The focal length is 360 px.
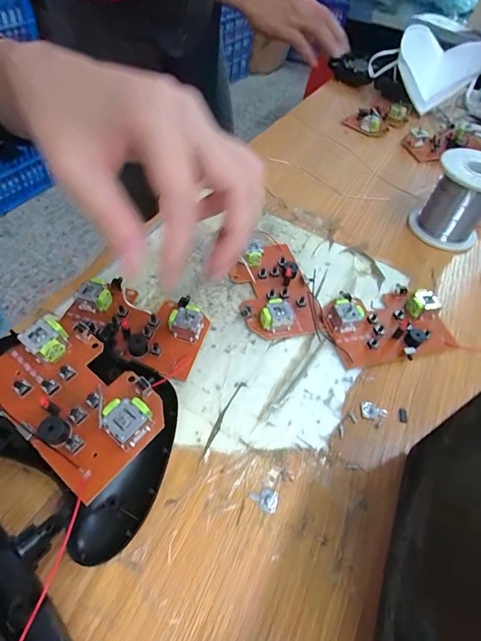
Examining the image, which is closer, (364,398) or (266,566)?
(266,566)

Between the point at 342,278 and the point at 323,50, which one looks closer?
the point at 342,278

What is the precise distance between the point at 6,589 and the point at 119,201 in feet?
0.54

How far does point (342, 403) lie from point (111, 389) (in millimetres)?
134

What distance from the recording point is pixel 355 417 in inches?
8.54

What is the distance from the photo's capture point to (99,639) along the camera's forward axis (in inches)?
5.77

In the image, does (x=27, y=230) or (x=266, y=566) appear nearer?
(x=266, y=566)

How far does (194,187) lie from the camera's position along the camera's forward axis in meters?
0.16

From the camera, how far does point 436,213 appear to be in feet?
1.06

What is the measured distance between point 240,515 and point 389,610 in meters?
0.08

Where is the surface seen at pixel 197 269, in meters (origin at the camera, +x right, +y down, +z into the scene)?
(-0.033, -0.039, 0.283)

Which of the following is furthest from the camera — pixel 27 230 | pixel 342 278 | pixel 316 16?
pixel 27 230

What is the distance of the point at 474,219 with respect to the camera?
12.33 inches

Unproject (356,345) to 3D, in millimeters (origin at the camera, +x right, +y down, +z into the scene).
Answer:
(79, 18, 248)

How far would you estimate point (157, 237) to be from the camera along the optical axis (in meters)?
0.16

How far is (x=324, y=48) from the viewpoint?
54.6 centimetres

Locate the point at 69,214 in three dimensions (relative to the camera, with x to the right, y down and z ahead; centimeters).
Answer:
(-69.8, -43.0, 150.8)

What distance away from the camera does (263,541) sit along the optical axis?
172 millimetres

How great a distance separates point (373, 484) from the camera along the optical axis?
0.638 ft

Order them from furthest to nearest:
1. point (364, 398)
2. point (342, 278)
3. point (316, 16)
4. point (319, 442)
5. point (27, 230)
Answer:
point (27, 230), point (316, 16), point (342, 278), point (364, 398), point (319, 442)

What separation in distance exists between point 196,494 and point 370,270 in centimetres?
21.6

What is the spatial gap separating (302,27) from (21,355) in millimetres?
571
